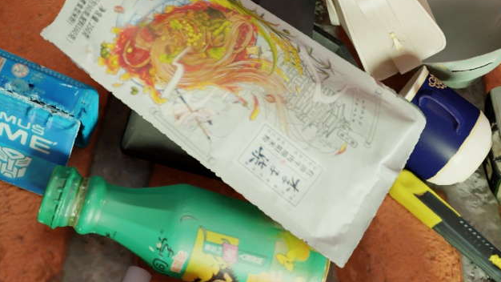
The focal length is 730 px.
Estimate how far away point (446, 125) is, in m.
0.621
